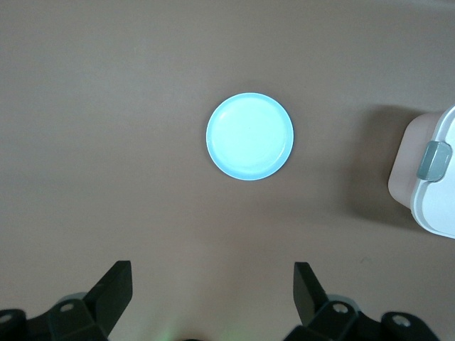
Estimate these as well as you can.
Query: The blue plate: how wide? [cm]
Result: 18.5
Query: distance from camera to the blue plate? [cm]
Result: 59.6
